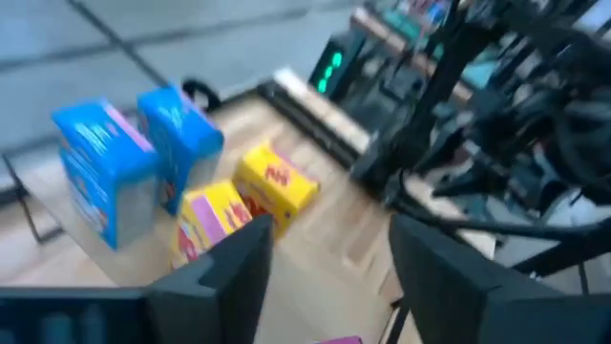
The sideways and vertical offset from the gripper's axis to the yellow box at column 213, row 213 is 8.0 cm left and 5.0 cm down.
